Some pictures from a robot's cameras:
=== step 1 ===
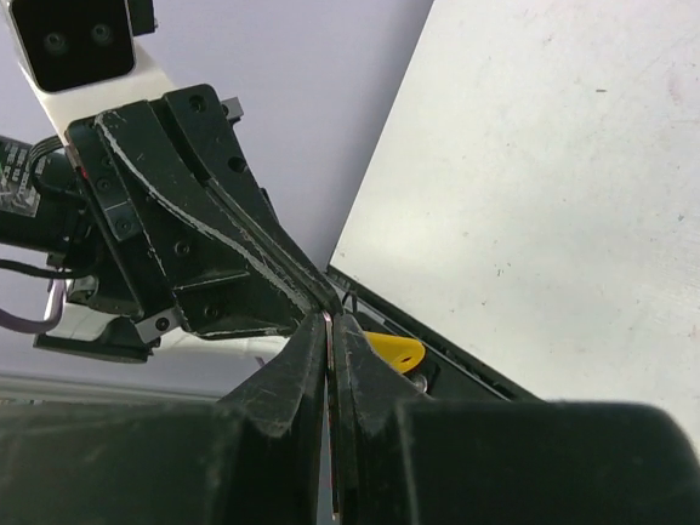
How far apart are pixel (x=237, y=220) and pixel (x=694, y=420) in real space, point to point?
429 mm.
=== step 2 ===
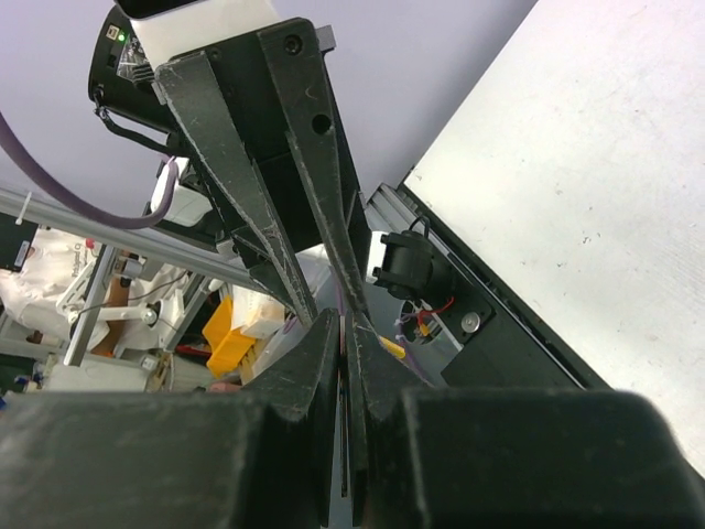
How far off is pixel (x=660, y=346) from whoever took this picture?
441 mm.
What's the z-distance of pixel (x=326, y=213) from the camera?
164 mm.
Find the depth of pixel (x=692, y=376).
415 mm.
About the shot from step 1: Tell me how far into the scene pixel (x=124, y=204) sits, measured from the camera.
192 mm.
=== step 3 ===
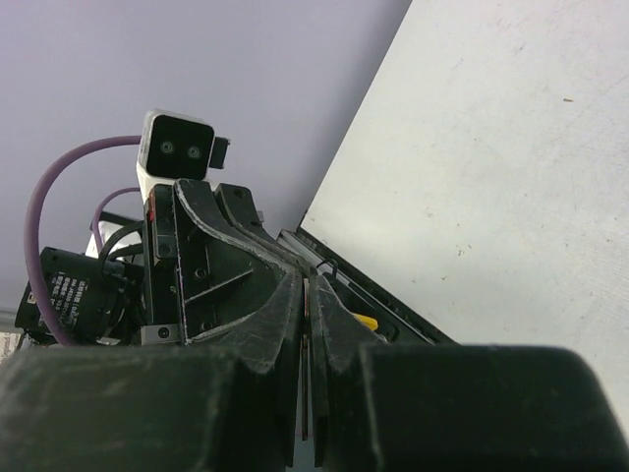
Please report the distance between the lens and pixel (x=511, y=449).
29 mm.
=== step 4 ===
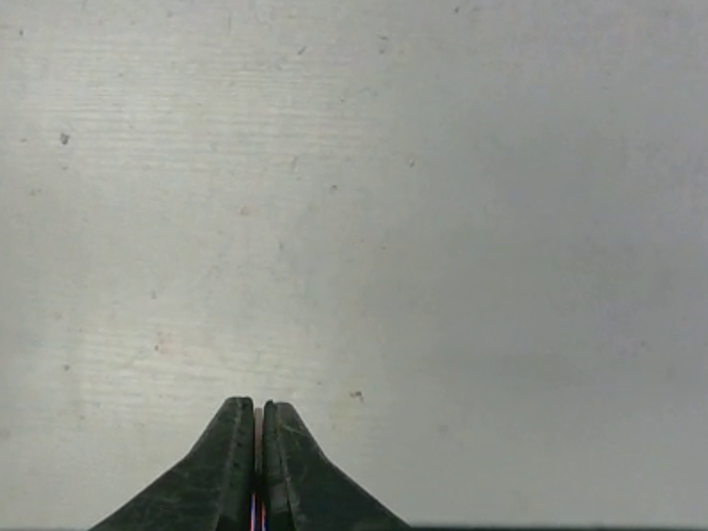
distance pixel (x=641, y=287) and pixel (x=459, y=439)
112 mm.
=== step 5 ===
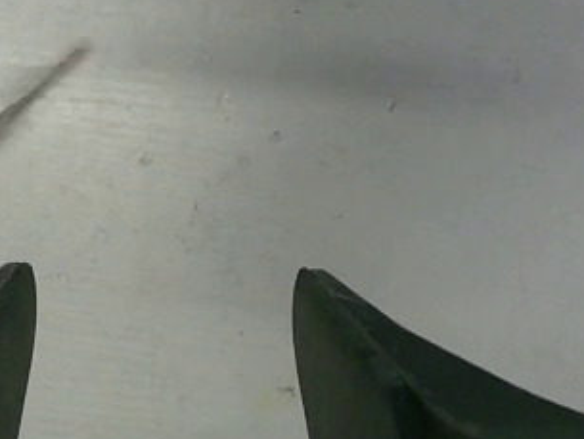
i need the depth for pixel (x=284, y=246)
265 mm.
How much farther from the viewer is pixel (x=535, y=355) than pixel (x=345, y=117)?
46 mm.
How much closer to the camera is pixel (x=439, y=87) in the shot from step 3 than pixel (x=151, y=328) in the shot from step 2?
817 mm.
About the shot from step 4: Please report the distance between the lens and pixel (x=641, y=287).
346 mm.
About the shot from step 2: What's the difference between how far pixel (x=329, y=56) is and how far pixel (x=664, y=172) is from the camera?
214 mm.
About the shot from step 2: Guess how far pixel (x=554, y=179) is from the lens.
593 mm.
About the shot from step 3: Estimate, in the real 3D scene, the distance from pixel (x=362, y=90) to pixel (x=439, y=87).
220 mm.
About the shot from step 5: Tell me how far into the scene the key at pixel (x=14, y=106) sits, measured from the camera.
235 mm.
